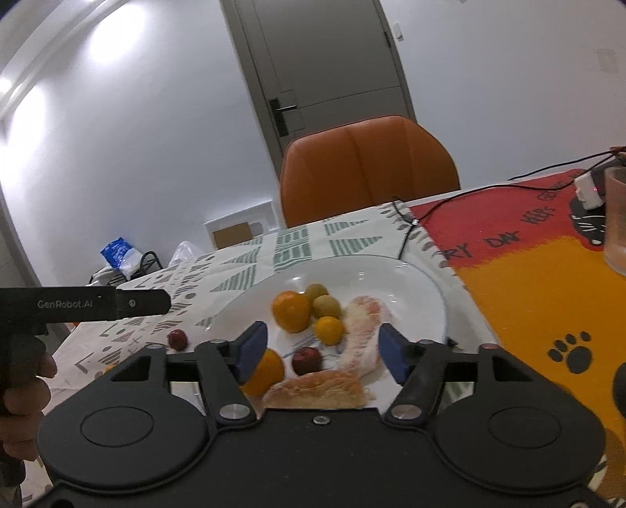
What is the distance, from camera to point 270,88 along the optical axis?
1.470 meters

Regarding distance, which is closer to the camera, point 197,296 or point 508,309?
point 508,309

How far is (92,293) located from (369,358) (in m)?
0.191

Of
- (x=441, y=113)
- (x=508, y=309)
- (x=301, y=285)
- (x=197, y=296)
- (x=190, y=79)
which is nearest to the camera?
(x=508, y=309)

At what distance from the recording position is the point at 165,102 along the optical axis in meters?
1.445

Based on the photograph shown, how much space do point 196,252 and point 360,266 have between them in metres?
1.642

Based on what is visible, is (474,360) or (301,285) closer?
(474,360)

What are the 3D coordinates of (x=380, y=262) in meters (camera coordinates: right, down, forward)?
(0.057, 0.004, 0.281)

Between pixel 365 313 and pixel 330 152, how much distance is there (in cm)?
61.7

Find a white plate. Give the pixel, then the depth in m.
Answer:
[415,281], 0.239 m

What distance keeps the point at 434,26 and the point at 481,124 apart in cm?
49.0

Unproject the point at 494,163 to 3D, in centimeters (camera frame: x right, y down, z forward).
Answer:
(66.6, -36.4, 94.0)

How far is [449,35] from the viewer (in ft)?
2.680

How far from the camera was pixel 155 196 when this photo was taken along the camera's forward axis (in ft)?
5.578

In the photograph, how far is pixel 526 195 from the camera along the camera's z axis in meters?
0.415

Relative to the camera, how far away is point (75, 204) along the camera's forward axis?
1656mm

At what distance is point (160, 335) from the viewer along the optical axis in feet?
1.092

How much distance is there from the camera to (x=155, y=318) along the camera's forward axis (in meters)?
0.380

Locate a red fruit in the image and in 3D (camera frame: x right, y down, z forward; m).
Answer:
(307, 360), at (-0.010, 0.077, 0.212)
